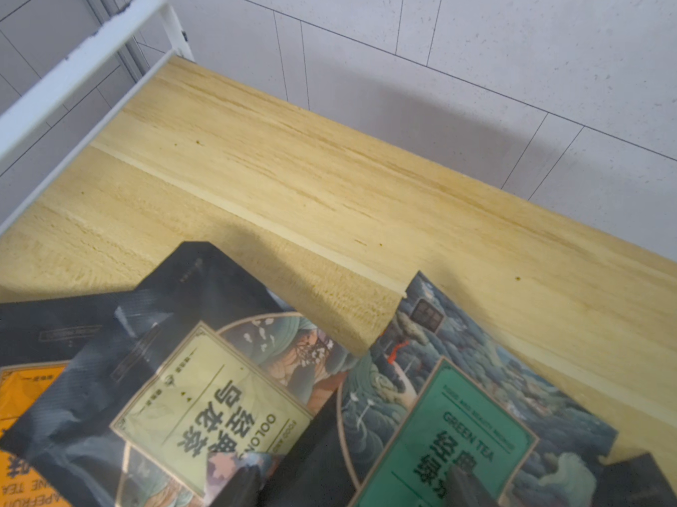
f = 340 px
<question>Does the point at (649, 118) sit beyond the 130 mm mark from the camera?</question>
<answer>yes</answer>
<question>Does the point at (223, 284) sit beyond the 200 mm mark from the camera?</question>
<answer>no</answer>
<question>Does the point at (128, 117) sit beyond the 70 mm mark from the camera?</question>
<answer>yes</answer>
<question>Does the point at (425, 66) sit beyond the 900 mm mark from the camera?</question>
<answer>no</answer>
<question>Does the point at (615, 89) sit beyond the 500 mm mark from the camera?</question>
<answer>no</answer>
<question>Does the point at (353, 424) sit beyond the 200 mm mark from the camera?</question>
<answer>no</answer>
